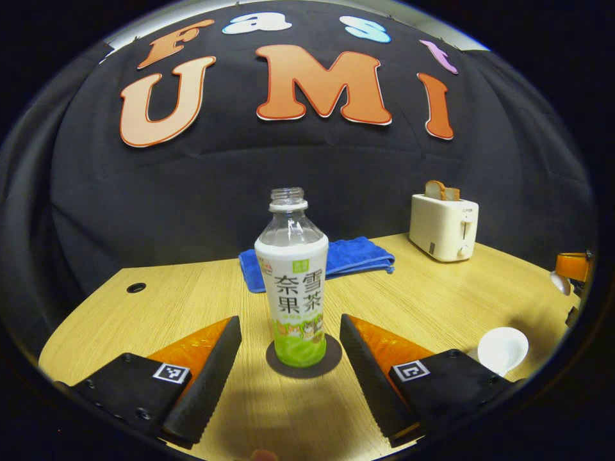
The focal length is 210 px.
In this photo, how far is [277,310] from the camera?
0.556 feet

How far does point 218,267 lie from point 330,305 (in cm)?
33.4

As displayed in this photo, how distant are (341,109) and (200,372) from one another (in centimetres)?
63.4

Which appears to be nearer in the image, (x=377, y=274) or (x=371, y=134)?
(x=377, y=274)

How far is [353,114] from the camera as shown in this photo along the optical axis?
0.485m

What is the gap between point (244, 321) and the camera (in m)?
0.297

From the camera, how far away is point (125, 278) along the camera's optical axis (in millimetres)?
399

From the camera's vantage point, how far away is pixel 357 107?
0.479 metres

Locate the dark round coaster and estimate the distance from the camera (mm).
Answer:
[304,372], 187 mm

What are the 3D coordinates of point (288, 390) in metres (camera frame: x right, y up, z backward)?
(-0.015, -0.202, -0.161)

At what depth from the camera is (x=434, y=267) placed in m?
0.429

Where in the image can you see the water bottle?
(292, 282)

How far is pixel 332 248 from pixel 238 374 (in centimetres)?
40.7

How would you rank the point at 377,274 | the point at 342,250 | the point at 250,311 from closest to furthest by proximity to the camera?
the point at 250,311, the point at 377,274, the point at 342,250

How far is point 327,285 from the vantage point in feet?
1.331

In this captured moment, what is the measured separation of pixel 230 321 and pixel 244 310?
21.9cm

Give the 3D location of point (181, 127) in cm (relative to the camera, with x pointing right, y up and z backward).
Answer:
(-32.2, 31.4, -40.0)

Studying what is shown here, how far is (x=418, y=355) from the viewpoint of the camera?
0.262 feet
